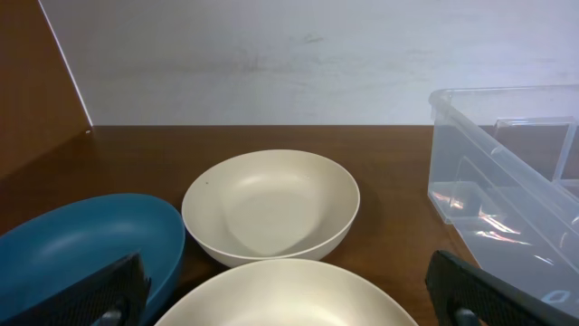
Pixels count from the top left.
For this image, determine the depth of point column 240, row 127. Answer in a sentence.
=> The distance from the camera to point column 240, row 127 is 25.1 inches.
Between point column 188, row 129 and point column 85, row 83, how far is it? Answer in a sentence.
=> From point column 85, row 83 to point column 188, row 129 it is 9.8 inches.
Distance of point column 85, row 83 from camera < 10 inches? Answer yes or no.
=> no
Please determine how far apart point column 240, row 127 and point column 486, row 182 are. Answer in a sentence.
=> Going straight from point column 240, row 127 to point column 486, row 182 covers 19.0 inches.
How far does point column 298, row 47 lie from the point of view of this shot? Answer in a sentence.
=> Relative to the camera, point column 298, row 47 sits at a depth of 21.8 inches.
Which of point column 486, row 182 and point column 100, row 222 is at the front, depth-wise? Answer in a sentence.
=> In this photo, of point column 486, row 182 and point column 100, row 222, the one closer to the camera is point column 486, row 182.
